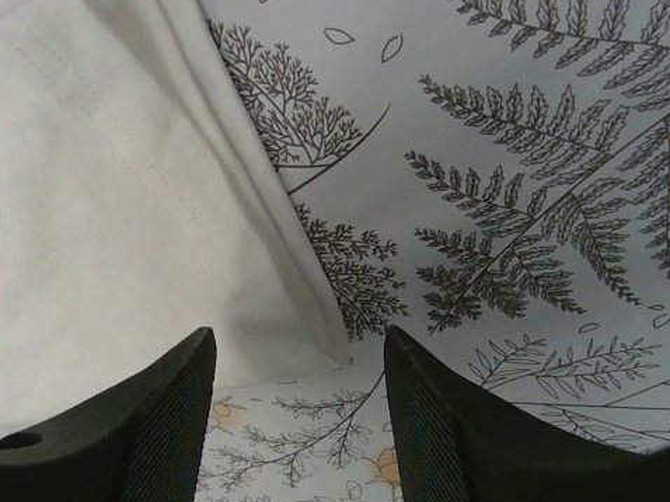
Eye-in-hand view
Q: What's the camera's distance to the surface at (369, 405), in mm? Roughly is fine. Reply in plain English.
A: 181 mm or so.
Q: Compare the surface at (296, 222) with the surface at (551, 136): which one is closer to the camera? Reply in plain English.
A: Going with the surface at (551, 136).
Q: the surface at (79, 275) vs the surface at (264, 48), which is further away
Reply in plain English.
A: My answer is the surface at (79, 275).
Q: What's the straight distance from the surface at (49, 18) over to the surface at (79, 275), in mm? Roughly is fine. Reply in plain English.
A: Roughly 82 mm in a straight line.
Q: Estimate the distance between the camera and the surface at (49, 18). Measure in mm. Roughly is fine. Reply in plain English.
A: Roughly 137 mm from the viewpoint.
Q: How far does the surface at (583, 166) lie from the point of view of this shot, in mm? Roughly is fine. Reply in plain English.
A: I'd estimate 127 mm.
